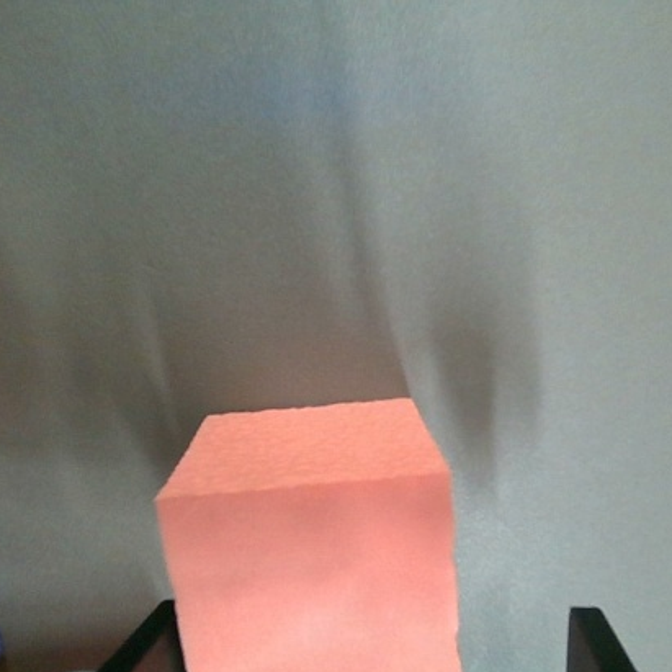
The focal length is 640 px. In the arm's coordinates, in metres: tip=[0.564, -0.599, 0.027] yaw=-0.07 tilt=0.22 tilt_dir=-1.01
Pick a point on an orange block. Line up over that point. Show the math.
Orange block: at (313, 573)
Spot straight below the gripper: (375, 568)
Error right in the picture ≈ -0.015 m
Error up in the picture ≈ 0.041 m
Picture right, in the arm's axes = (cos(yaw), sin(yaw)) = (cos(-0.07), sin(-0.07)) = (0.998, -0.070)
Picture up, in the arm's axes = (-sin(yaw), cos(yaw)) = (0.070, 0.998)
Move = error right × picture right + error up × picture up = -0.015 × (0.998, -0.070) + 0.041 × (0.070, 0.998) = (-0.012, 0.042) m
New position = tip + move = (0.564, -0.599) + (-0.012, 0.042) = (0.552, -0.557) m
Distance to move = √((-0.012)² + 0.042²) = 0.044 m
Lined up to begin with (within 0.02 m)? 0.044 ≥ 0.02, so no
